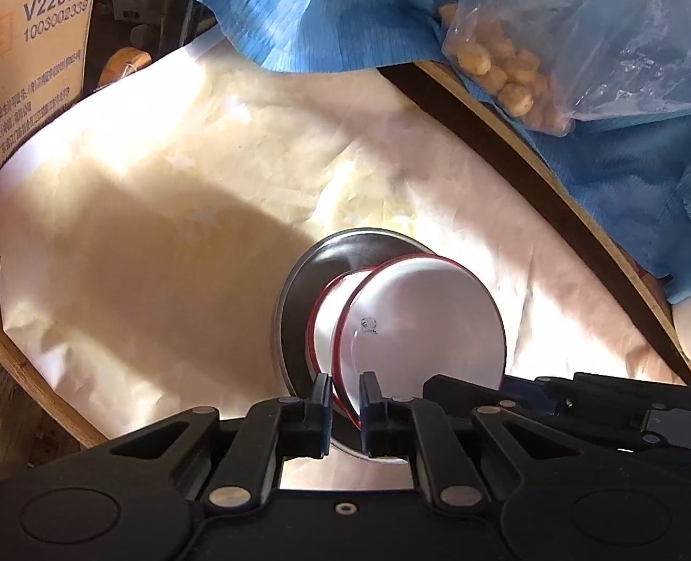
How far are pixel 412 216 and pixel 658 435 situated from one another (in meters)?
0.236

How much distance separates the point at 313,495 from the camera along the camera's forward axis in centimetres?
6.0

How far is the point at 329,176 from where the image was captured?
0.283 metres

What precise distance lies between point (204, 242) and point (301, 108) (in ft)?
0.480

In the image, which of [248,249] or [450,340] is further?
[248,249]

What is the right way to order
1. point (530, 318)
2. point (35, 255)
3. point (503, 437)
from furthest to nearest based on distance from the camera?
point (530, 318) → point (35, 255) → point (503, 437)

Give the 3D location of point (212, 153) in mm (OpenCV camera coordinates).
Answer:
(-91, -88, 250)

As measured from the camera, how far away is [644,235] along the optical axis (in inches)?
13.70

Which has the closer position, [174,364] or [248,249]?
[174,364]

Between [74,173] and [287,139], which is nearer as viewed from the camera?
[74,173]

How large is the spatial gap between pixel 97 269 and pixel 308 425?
16.1cm

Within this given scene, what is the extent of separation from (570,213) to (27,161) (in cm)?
43.7

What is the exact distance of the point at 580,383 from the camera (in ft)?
0.551

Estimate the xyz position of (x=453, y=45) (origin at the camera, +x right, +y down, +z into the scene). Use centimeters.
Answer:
(9.1, -19.9, 28.0)

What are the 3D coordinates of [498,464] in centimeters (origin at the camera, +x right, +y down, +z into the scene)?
(3.3, 3.9, 7.2)

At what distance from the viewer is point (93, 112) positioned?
7.06 inches

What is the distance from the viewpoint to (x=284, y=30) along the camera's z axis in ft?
0.712

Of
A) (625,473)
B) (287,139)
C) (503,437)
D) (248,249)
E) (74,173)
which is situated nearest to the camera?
(625,473)

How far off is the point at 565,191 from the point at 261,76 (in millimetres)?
284

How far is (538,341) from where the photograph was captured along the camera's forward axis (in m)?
0.318

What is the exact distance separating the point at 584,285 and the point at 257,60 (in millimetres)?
384

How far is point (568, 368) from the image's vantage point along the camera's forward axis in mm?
325

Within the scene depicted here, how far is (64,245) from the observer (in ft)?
0.572
